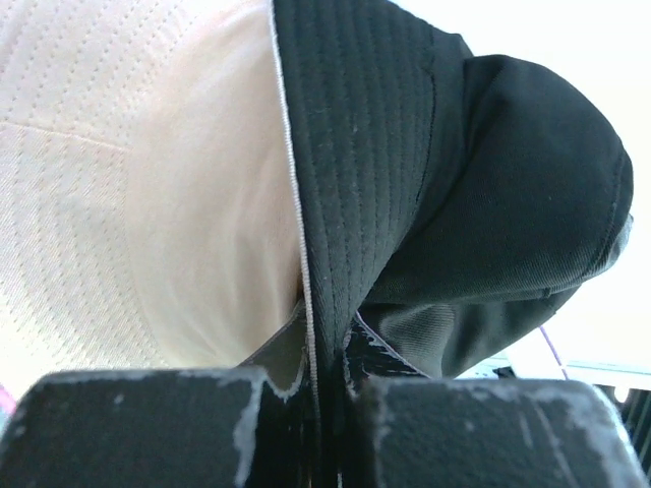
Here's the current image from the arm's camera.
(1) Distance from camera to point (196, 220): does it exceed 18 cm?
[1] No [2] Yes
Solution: 1
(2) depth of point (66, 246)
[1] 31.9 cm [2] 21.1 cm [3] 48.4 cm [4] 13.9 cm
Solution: 4
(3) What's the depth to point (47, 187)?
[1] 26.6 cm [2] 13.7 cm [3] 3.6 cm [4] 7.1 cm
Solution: 2
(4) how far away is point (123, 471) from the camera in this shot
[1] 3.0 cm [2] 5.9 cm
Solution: 1
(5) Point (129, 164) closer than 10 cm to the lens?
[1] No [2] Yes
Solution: 1
